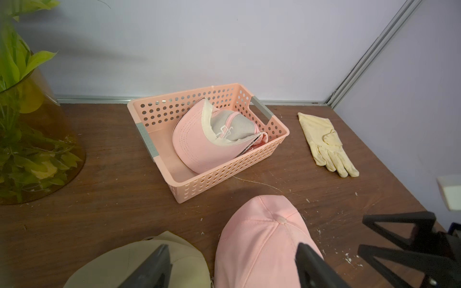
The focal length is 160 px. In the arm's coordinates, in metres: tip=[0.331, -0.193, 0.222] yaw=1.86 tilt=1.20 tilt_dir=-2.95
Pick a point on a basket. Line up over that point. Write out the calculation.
Basket: at (157, 112)
Spot straight below the gripper: (201, 280)
Offset right in the image ~ -0.134 m
Offset up in the image ~ 0.290 m
Image right, in the arm's axes = (cos(yaw), sin(yaw)) = (cos(1.86), sin(1.86)) = (-0.285, 0.958)
Image up, in the arm's axes = (-sin(yaw), cos(yaw)) = (-0.958, -0.285)
Move = offset right * image right + offset up * image up = -0.134 * (-0.285, 0.958) + 0.290 * (-0.958, -0.285) = (-0.240, -0.211) m
Goal = tip + move = (0.331, -0.193) + (-0.240, -0.211) = (0.091, -0.404) m
Distance to move = sqrt((-0.240)**2 + (-0.211)**2) = 0.320 m
Lined up before the move (within 0.02 m)? 0.320 >= 0.02, so no
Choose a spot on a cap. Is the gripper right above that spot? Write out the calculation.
Cap: at (264, 231)
Spot straight below the gripper: (201, 280)
Offset right in the image ~ 0.069 m
Offset up in the image ~ 0.044 m
Image right, in the arm's axes = (cos(yaw), sin(yaw)) = (cos(1.86), sin(1.86)) = (-0.285, 0.958)
Image up, in the arm's axes = (-sin(yaw), cos(yaw)) = (-0.958, -0.285)
Move = offset right * image right + offset up * image up = 0.069 * (-0.285, 0.958) + 0.044 * (-0.958, -0.285) = (-0.062, 0.054) m
Goal = tip + move = (0.331, -0.193) + (-0.062, 0.054) = (0.269, -0.139) m
Distance to move = sqrt((-0.062)**2 + 0.054**2) = 0.082 m
Lined up (within 0.02 m)? 0.082 >= 0.02, so no
